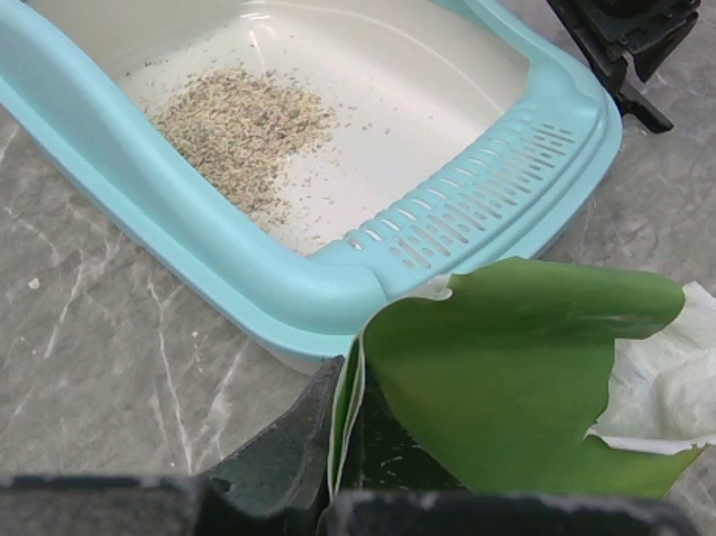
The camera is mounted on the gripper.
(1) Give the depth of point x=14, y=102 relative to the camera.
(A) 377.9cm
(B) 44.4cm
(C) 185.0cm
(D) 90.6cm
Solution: B
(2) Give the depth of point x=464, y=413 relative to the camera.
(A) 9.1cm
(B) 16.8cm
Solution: B
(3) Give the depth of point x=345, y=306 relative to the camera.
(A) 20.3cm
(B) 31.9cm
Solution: B
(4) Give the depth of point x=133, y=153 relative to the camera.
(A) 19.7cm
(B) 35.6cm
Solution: B
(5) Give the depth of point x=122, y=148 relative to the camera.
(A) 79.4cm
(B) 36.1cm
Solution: B
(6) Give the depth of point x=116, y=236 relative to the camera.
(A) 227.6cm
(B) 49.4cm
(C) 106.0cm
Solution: B
